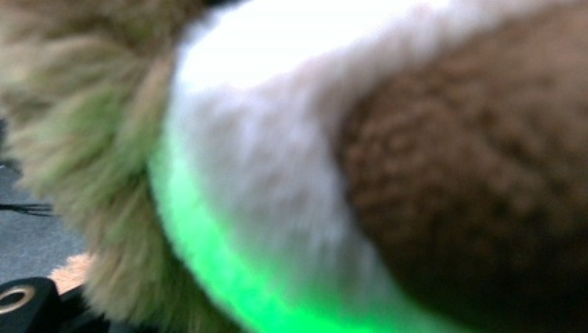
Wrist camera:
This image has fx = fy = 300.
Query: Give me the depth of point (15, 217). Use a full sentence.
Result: Relative to the camera, point (15, 217) sits at a depth of 1252 mm.
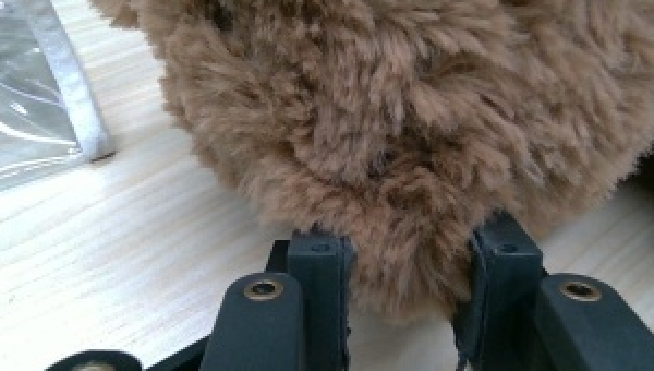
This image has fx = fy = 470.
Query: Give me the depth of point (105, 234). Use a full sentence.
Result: Relative to the camera, point (105, 234) sits at a depth of 166 mm.
